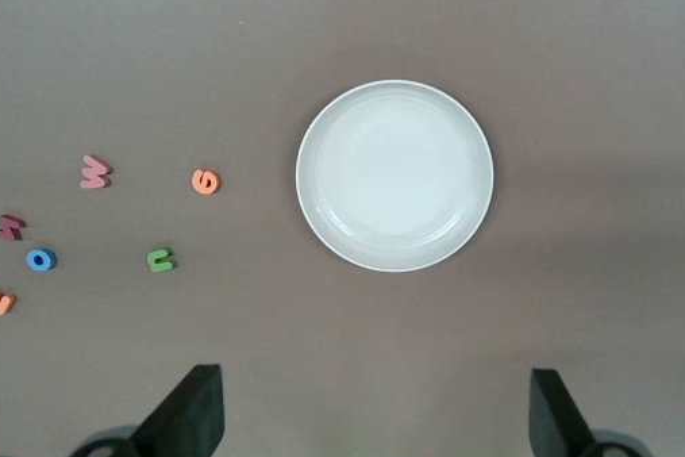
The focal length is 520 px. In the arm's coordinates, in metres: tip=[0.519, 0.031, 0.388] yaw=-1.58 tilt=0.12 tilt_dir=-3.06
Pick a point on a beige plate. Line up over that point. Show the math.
Beige plate: pixel (395, 173)
Where the gripper would land: (396, 158)
Error right in the image ≈ -0.002 m
Error up in the image ≈ -0.016 m
Image right, in the arm's axes = (cos(yaw), sin(yaw)) = (cos(-1.58), sin(-1.58)) = (-0.009, -1.000)
Image up, in the arm's axes = (-sin(yaw), cos(yaw)) = (1.000, -0.009)
Move = error right × image right + error up × image up = -0.002 × (-0.009, -1.000) + (-0.016) × (1.000, -0.009) = (-0.016, 0.002) m
Goal = tip + move = (0.519, 0.031) + (-0.016, 0.002) = (0.503, 0.033) m
Distance to move = √((-0.016)² + 0.002²) = 0.016 m
Lined up already (within 0.02 m)? 0.016 < 0.02, so yes
